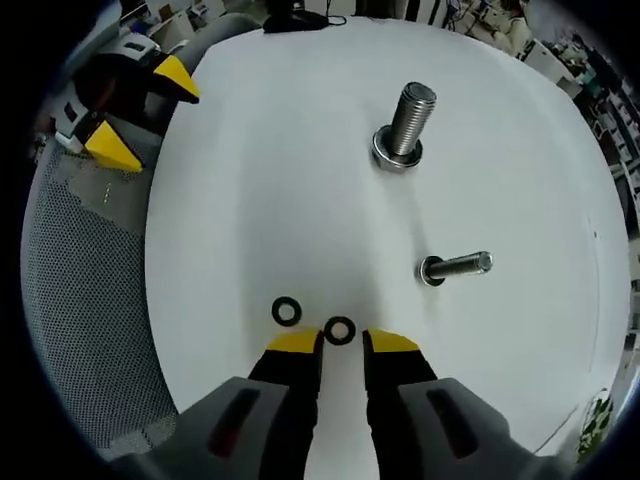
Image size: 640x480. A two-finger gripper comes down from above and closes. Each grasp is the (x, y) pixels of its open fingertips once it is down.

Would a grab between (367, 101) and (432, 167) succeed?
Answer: Yes

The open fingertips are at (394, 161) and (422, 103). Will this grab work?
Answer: Yes

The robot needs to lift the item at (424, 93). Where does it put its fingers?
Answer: [[361, 104], [450, 158]]

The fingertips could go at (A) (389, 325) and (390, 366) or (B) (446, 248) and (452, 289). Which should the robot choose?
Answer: B

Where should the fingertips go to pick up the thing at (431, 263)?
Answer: [[425, 303], [470, 232]]

